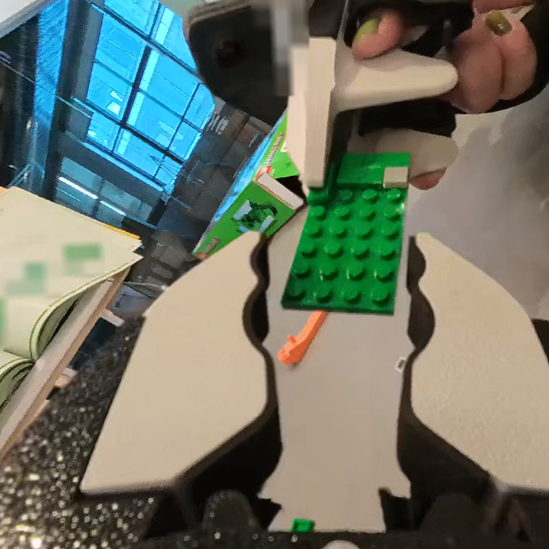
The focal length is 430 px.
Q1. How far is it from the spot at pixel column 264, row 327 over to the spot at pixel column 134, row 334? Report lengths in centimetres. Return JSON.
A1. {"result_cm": 2.9}

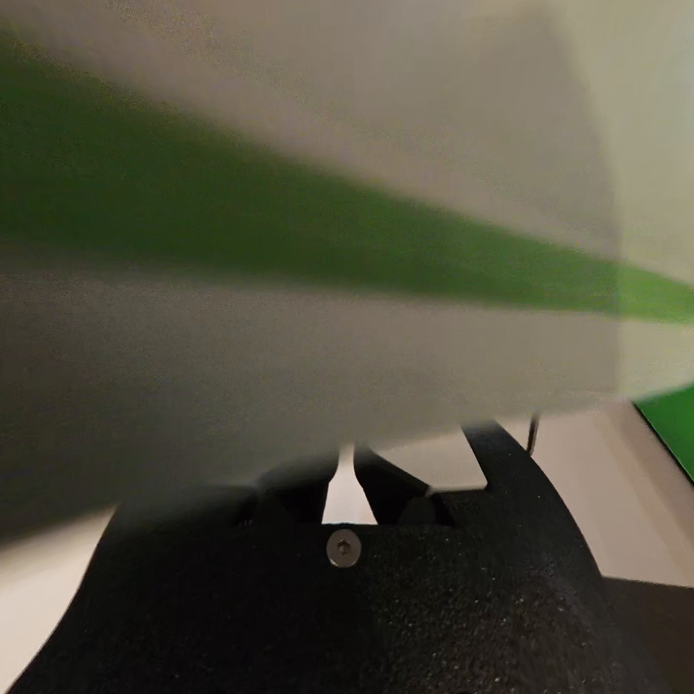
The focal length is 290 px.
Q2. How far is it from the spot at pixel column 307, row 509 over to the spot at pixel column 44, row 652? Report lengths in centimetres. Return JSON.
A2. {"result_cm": 10.6}

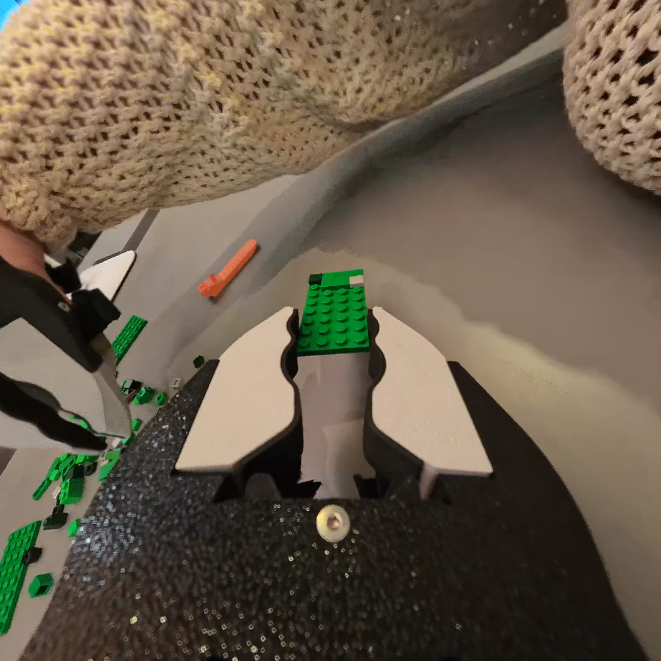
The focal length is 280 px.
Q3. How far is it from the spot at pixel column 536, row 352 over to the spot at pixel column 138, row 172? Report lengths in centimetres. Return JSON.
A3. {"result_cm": 24.1}

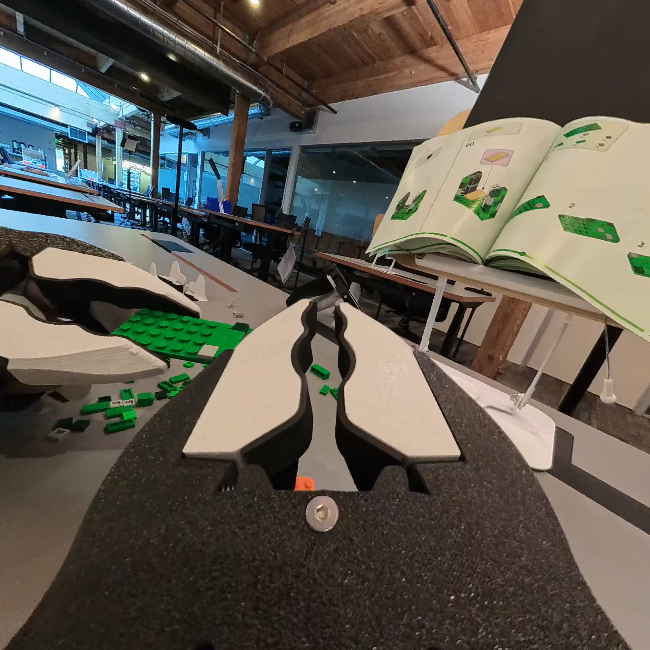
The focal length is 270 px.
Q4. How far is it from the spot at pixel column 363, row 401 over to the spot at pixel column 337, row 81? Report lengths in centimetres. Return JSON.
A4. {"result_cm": 618.9}

